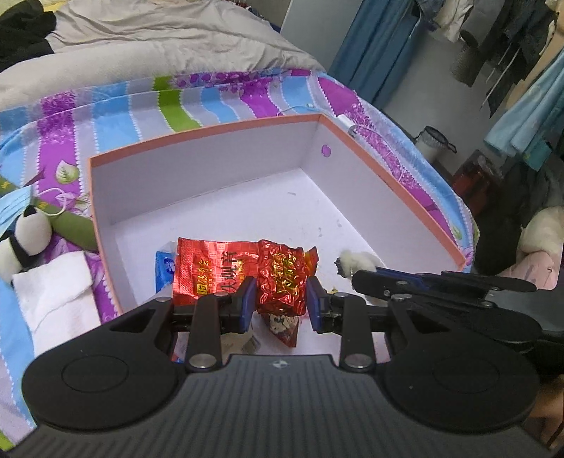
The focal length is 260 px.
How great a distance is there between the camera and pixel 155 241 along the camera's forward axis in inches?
12.30

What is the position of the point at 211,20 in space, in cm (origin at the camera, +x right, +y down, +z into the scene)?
(-25.8, -74.4, 74.1)

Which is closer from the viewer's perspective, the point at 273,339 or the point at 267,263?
the point at 267,263

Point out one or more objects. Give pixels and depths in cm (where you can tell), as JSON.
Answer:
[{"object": "folded white tissue", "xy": [56, 292]}, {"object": "blue-and-white plastic pack", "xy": [164, 264], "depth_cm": 27.1}, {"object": "small panda plush", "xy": [28, 239]}, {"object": "flat red foil sachet", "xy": [208, 271], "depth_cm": 16.1}, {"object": "striped purple-and-blue bedsheet", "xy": [116, 105], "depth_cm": 41.1}, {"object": "blue face mask", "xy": [13, 208]}]

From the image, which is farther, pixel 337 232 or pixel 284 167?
pixel 284 167

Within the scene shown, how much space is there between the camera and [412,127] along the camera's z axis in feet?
6.555

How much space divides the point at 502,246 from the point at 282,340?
1530 millimetres

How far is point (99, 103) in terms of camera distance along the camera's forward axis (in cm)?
38.8

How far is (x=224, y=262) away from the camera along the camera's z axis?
0.165 metres

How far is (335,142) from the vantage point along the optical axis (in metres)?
0.392

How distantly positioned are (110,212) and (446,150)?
2.272m

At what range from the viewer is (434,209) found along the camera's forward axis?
49.5 cm

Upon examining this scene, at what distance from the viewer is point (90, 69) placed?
0.376 metres

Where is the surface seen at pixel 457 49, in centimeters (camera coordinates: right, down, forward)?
(135.2, -132.3, 135.2)

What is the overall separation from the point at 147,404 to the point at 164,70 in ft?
2.037

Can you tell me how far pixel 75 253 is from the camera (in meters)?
0.247

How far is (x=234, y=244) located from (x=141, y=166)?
0.601 ft

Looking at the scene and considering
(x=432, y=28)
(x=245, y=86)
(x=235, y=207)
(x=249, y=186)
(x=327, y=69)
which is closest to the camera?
(x=235, y=207)
